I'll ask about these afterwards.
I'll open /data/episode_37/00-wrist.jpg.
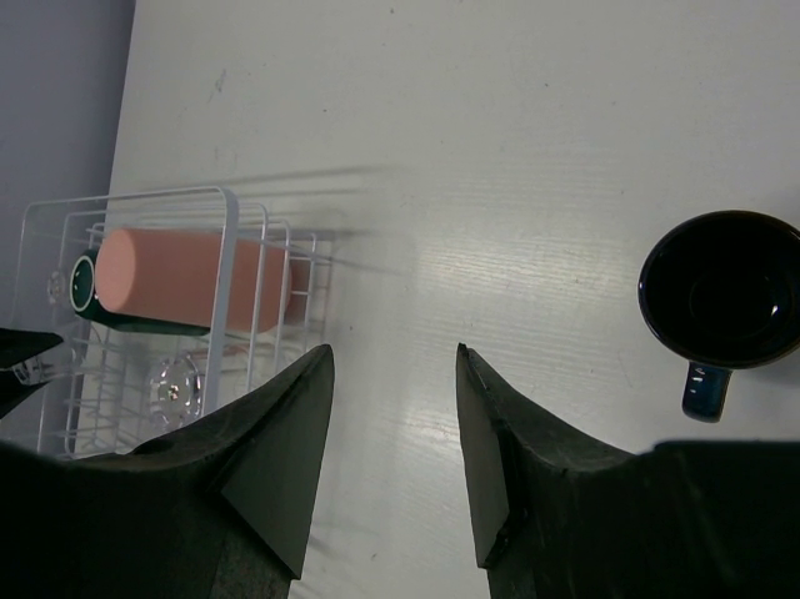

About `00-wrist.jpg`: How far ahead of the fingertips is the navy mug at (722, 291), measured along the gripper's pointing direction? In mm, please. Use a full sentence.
In the gripper's forward direction, the gap from the tips to the navy mug at (722, 291) measures 79 millimetres.
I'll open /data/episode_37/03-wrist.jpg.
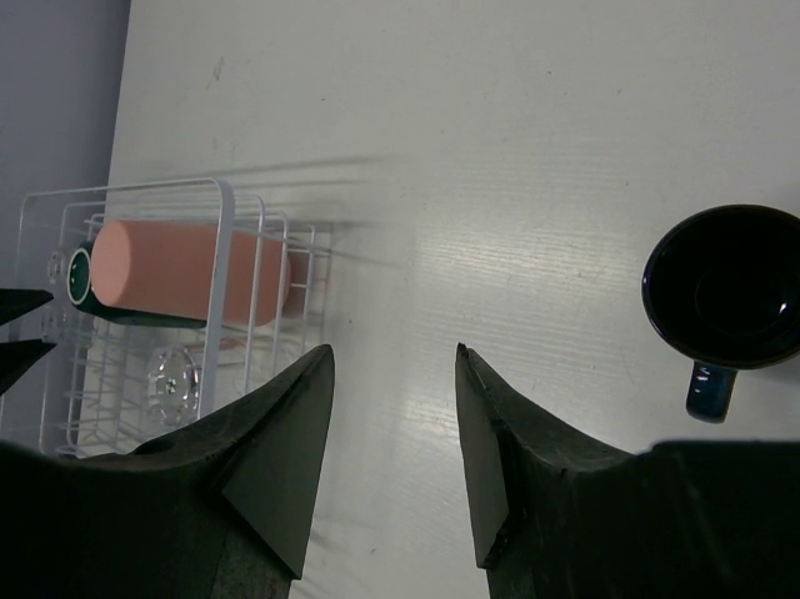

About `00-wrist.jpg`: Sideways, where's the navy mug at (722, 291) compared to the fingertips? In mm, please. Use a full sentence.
Seen from the wrist camera, the navy mug at (722, 291) is offset from the fingertips by 162 millimetres to the right.
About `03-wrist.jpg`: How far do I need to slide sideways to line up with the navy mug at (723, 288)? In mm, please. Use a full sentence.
The sideways correction needed to align the end effector with the navy mug at (723, 288) is 158 millimetres to the right.
